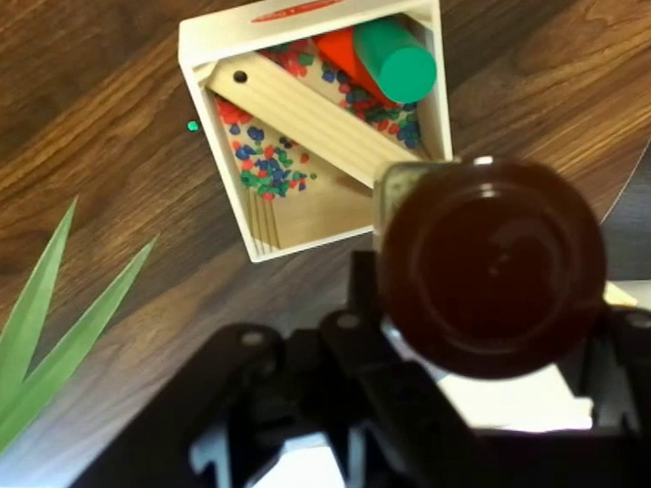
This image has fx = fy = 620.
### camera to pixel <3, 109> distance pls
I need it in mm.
361 mm.

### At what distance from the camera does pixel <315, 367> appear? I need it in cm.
12 cm.

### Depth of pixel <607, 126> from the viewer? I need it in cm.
44 cm.

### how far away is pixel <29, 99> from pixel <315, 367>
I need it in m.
0.31 m.

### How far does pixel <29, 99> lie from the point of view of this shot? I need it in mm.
360 mm.

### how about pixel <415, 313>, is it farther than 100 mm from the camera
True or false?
True.

